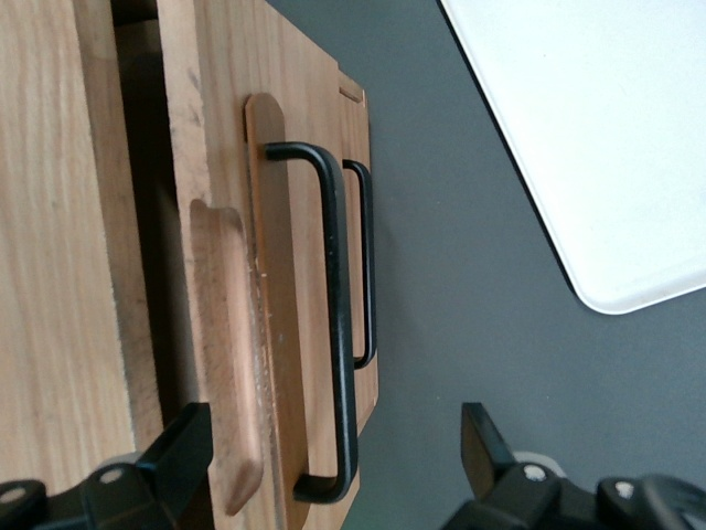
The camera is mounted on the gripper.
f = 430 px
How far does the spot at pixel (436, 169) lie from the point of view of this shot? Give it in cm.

43.5

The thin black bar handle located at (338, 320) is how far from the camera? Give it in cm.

19.5

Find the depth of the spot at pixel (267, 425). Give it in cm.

18.9

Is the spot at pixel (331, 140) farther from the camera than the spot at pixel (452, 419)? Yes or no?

No

